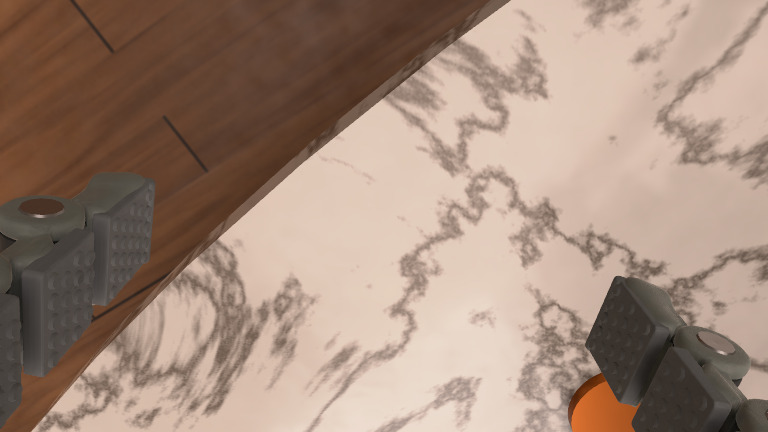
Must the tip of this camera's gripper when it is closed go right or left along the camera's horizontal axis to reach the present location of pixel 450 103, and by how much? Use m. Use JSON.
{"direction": "right", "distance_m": 0.042}

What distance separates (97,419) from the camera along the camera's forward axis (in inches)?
18.27

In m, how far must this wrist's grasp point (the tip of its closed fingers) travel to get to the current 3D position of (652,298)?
0.065

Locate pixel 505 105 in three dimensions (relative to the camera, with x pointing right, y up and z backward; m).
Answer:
(0.076, 0.069, -0.364)

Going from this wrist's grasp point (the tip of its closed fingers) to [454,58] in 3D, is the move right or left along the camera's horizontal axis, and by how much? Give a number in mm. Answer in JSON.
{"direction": "right", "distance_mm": 43}

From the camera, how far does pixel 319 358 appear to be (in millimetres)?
440

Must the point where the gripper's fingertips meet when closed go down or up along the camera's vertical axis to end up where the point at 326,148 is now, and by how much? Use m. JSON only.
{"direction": "up", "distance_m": 0.056}

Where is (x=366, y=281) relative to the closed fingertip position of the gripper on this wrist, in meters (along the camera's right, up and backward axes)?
(-0.012, -0.034, -0.265)

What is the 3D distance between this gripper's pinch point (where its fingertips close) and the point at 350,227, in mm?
249

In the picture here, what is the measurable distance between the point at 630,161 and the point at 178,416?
1.270 ft

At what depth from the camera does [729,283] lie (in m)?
0.414

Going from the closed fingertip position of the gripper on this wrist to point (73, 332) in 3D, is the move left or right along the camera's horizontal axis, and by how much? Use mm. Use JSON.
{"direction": "left", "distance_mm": 60}

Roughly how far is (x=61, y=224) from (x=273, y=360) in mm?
349

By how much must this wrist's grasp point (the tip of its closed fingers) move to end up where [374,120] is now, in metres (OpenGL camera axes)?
(-0.006, 0.073, -0.219)

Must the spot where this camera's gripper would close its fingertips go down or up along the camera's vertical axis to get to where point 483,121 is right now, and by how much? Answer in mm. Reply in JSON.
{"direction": "up", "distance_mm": 73}

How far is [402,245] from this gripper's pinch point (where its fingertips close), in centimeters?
25.4

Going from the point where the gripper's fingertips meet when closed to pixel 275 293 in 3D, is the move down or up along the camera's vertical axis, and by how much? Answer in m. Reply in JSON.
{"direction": "down", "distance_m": 0.043}

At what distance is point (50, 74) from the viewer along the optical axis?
1.116m

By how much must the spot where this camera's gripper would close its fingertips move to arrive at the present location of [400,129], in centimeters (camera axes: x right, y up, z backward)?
(1.1, 6.8, -22.1)

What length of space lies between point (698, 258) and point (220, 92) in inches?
37.01
